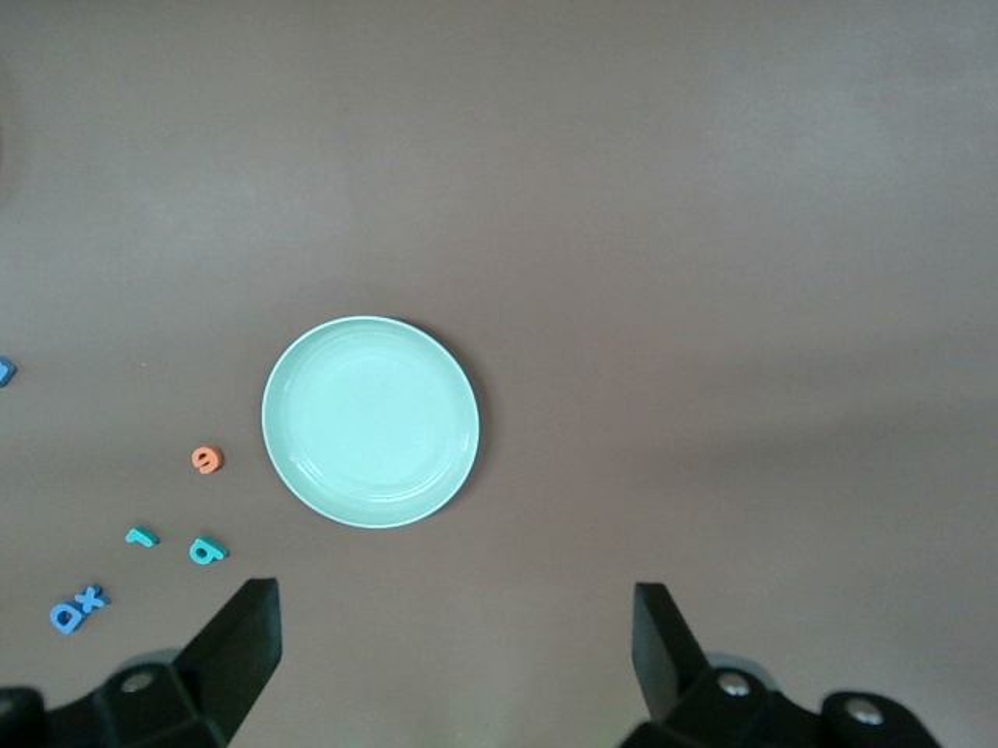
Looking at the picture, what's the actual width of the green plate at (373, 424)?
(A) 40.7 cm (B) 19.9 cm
(B)
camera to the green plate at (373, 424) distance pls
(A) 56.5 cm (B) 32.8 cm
(A)
